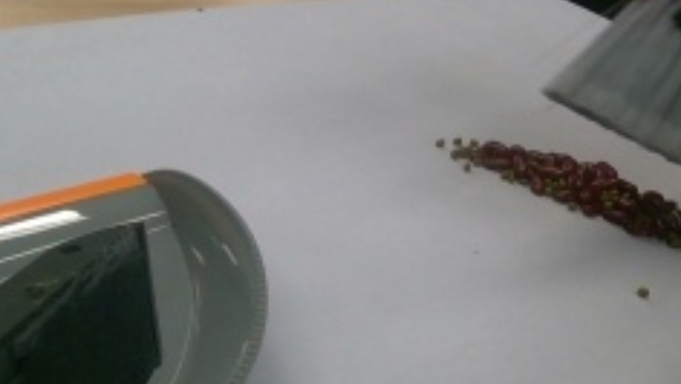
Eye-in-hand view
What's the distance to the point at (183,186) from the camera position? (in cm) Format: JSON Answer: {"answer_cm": 25.2}
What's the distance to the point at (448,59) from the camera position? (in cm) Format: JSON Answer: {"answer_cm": 46.2}
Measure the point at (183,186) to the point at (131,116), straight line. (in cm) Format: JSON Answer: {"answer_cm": 8.8}
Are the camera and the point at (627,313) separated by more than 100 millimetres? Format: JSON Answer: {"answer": true}
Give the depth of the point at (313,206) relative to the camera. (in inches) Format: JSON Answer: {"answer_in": 11.1}
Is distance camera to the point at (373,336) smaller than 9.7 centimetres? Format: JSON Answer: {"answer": false}
